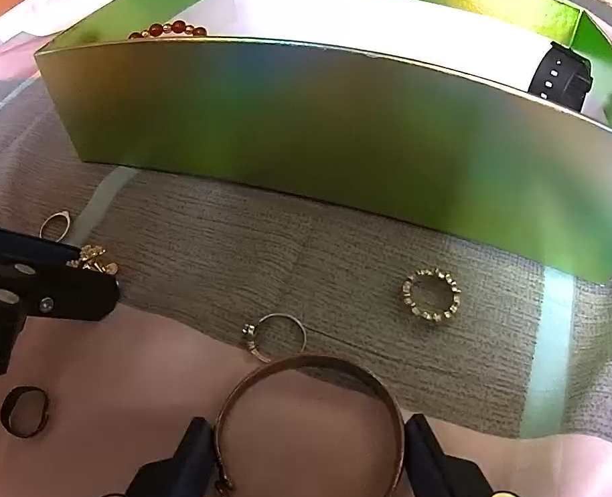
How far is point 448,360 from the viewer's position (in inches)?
5.17

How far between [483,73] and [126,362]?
0.284 metres

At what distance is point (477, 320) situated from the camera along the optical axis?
141mm

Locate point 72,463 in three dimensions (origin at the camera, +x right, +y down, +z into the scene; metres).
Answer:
(-0.079, 0.068, 0.108)

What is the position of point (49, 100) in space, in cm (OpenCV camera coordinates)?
(-19.3, -12.2, 25.8)

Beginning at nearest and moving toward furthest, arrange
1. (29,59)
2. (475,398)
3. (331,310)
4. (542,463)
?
(542,463) → (475,398) → (331,310) → (29,59)

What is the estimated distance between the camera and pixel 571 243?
0.461 feet

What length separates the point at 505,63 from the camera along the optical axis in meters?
0.268

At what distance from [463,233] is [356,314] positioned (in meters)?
0.058

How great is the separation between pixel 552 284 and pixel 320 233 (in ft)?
0.329

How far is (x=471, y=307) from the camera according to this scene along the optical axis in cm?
14.4

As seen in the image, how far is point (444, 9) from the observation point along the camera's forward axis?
25.7 centimetres

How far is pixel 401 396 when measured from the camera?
12.4cm

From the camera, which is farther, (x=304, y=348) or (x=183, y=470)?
(x=304, y=348)

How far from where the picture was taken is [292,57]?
0.125m

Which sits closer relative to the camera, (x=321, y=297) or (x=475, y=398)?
(x=475, y=398)

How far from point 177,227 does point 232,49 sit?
0.078 meters

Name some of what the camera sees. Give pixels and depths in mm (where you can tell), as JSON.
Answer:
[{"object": "studded ring", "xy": [429, 295]}, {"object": "stone", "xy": [274, 333], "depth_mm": 139}, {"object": "dark ring", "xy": [27, 413]}]
